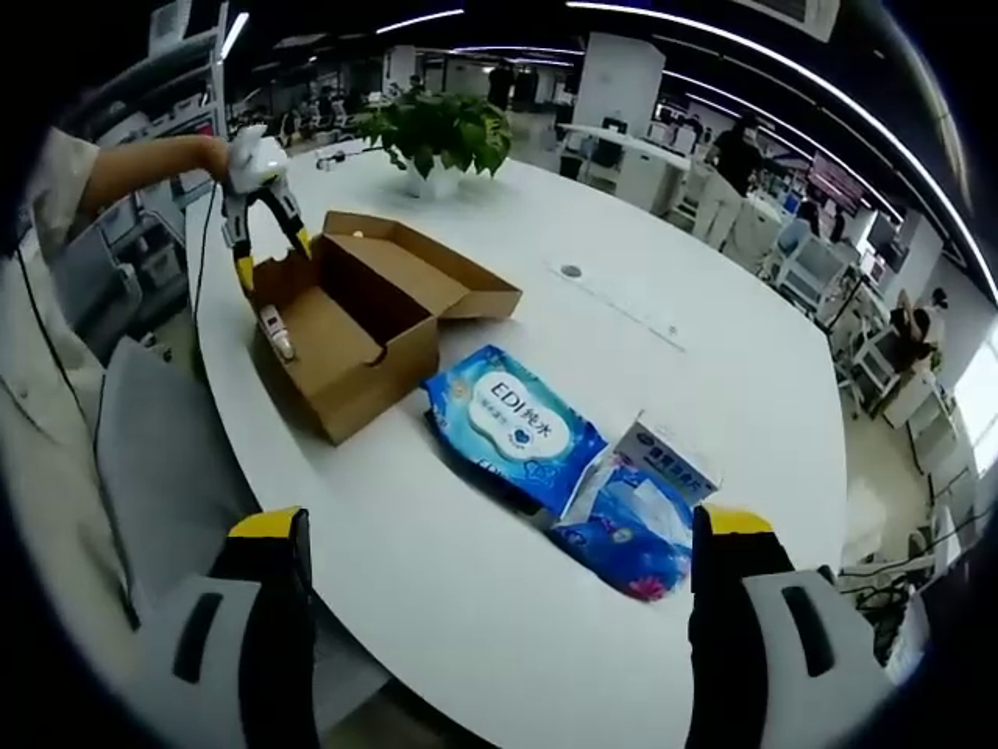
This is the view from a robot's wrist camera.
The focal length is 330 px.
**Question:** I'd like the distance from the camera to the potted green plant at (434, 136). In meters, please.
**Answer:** Around 0.59m.

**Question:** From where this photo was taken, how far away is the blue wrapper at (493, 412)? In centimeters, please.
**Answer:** 32cm, roughly.

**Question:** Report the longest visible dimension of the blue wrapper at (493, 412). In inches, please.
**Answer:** Probably 7in.

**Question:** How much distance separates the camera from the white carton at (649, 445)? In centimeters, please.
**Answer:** I'd say 30cm.

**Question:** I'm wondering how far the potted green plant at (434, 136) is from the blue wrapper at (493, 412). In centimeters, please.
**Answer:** Looks like 64cm.

